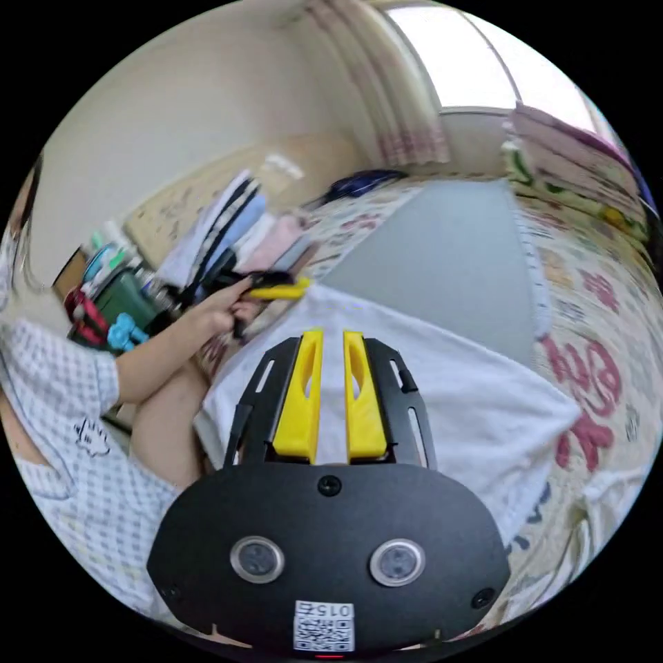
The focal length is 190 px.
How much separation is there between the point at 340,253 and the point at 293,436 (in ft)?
2.33

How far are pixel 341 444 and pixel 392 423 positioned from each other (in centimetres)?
20.6

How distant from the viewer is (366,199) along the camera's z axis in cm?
112.6

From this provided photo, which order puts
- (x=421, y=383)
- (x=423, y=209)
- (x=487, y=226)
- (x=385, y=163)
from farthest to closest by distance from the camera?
(x=385, y=163) → (x=423, y=209) → (x=487, y=226) → (x=421, y=383)

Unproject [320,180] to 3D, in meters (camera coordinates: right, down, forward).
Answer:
(-0.111, -1.402, 1.441)

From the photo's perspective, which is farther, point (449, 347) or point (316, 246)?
point (316, 246)

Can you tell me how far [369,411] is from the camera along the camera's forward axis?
0.07 meters

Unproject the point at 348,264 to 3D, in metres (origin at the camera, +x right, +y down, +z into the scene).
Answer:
(0.048, -0.214, 0.559)

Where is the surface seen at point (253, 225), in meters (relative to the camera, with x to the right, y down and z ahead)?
(-0.268, -0.374, 0.570)

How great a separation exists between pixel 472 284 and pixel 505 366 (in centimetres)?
19.7

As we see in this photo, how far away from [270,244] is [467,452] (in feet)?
2.37

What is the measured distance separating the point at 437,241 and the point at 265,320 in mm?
558

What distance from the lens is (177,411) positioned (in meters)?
0.34

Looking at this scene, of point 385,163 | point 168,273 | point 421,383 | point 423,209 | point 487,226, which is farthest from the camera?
point 385,163

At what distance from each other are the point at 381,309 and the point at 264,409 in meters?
0.34

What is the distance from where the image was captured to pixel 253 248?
568 mm

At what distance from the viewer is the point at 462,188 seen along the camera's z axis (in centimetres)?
82.7

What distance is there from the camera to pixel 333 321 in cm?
39.8

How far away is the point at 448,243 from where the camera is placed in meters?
0.47

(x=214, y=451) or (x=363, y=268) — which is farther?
(x=363, y=268)

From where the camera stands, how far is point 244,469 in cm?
4.7

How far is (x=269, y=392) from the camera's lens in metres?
0.08

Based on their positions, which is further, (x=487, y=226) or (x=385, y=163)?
(x=385, y=163)
